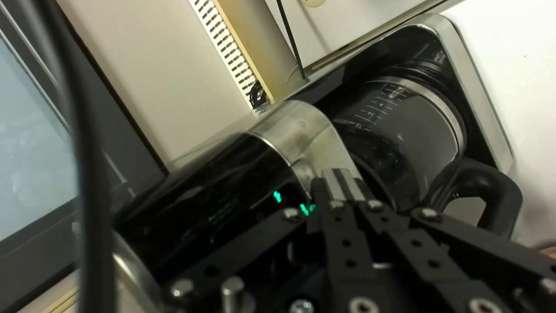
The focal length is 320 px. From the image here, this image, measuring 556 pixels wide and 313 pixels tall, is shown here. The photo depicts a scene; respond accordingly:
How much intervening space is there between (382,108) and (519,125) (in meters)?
0.16

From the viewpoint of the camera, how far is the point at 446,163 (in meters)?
0.29

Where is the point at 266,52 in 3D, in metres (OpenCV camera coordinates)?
(-0.024, -0.206, 0.621)

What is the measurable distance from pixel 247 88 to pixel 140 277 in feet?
1.69

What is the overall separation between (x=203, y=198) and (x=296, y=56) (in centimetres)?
55.2

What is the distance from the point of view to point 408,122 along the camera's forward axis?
0.952ft

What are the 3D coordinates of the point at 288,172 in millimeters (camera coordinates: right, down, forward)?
(5, 8, 172)

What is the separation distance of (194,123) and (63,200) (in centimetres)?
23.2

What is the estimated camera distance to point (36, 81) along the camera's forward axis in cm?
45.7

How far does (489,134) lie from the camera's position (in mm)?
319

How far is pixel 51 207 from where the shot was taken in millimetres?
452

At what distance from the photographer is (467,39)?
325 mm

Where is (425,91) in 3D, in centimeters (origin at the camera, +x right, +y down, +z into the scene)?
(14.2, -6.4, 30.7)

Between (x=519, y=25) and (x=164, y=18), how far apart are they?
52.1 cm

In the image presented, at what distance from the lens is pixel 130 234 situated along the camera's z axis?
0.14m

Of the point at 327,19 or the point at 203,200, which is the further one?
the point at 327,19

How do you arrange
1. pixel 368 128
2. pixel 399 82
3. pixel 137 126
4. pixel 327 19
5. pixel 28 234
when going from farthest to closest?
pixel 327 19 → pixel 137 126 → pixel 28 234 → pixel 399 82 → pixel 368 128

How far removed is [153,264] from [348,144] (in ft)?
0.61

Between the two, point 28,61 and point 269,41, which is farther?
point 269,41

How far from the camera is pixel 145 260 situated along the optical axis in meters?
0.14

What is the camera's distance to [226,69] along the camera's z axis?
0.62m

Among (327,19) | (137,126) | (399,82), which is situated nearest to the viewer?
(399,82)

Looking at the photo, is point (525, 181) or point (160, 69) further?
point (160, 69)
